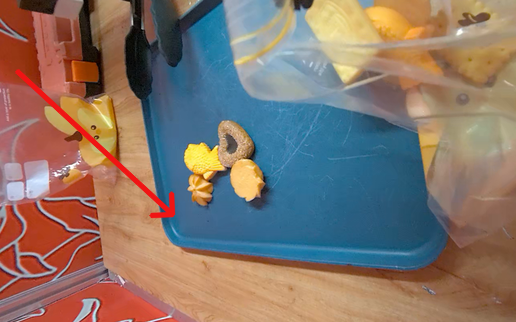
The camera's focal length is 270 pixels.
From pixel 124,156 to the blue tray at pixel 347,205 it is 0.444 m.
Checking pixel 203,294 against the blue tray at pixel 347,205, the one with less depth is the blue tray at pixel 347,205.
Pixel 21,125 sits 0.459 m from the camera.
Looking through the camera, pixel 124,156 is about 0.533 m away.
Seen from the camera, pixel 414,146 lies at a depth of 0.180 m.
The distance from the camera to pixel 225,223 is 0.343 m.
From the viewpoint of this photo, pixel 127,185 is 0.540 m away.
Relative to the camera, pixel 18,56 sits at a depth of 0.640 m.
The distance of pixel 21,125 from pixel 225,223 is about 0.362 m.
